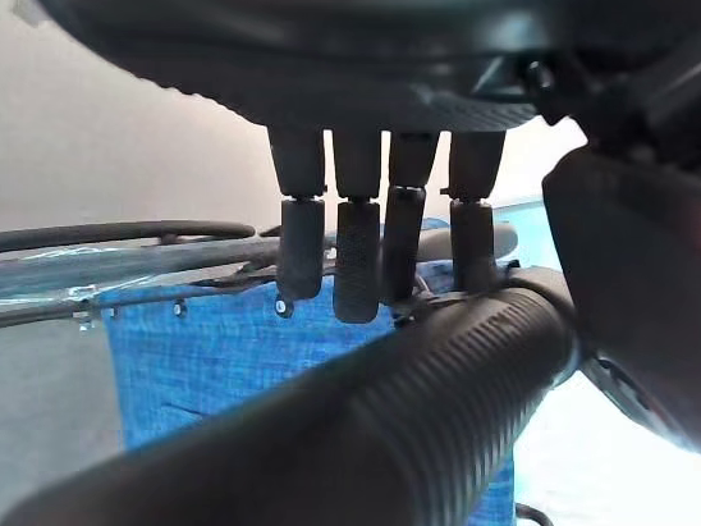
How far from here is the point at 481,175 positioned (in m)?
0.125

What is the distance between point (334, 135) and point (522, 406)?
0.298 ft

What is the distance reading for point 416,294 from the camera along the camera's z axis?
0.136 metres

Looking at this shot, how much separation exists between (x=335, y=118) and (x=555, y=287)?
0.058 m

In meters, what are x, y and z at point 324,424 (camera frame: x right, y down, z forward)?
(-0.003, 0.019, 0.045)

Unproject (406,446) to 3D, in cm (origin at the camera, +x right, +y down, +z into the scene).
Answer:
(0.7, 2.2, 4.6)

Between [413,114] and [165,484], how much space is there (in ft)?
0.210

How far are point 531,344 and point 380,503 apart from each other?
0.041 metres

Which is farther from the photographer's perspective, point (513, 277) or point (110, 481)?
point (513, 277)

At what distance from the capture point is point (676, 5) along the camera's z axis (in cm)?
4.3

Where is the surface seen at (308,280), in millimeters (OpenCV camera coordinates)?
(-14, 6, 135)

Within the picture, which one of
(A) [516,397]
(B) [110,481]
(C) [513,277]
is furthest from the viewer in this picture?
(C) [513,277]

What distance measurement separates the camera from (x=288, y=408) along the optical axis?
0.047 meters

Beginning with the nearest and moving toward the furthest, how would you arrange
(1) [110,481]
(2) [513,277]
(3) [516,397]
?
(1) [110,481], (3) [516,397], (2) [513,277]

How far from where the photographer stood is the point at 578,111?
57 mm

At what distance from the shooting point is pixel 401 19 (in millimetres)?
48

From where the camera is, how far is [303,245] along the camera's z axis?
135mm

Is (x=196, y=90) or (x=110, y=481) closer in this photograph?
(x=110, y=481)

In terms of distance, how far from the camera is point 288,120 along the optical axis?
0.075m

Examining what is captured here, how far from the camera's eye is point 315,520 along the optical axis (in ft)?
0.129

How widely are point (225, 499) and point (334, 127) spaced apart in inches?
2.48

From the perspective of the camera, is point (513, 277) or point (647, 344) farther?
point (513, 277)

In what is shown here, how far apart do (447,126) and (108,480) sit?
74mm
